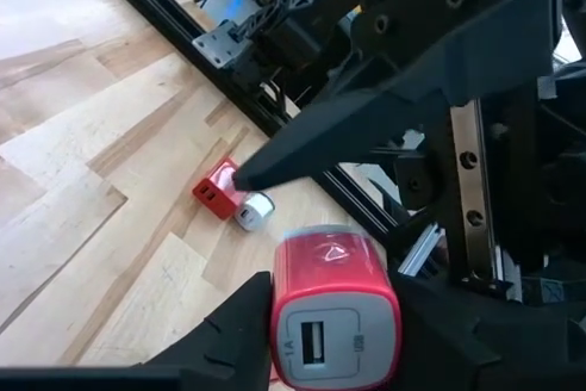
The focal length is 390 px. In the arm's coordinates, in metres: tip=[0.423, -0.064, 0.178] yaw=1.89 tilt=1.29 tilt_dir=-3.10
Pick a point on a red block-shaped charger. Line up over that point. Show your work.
Red block-shaped charger: at (335, 312)
Going straight down, the gripper lands at: (332, 285)
Error right in the picture ≈ -0.013 m
Error up in the picture ≈ -0.021 m
Picture right, in the arm's axes = (cos(yaw), sin(yaw)) = (cos(1.89), sin(1.89)) = (-0.314, 0.949)
Picture up, in the arm's axes = (-sin(yaw), cos(yaw)) = (-0.949, -0.314)
Move = error right * picture right + error up * picture up = -0.013 * (-0.314, 0.949) + (-0.021) * (-0.949, -0.314) = (0.024, -0.006) m
New position = tip + move = (0.423, -0.064) + (0.024, -0.006) = (0.447, -0.070) m
Distance to move = sqrt(0.024^2 + (-0.006)^2) = 0.025 m
Lined up before the move (within 0.02 m)? 0.025 >= 0.02, so no
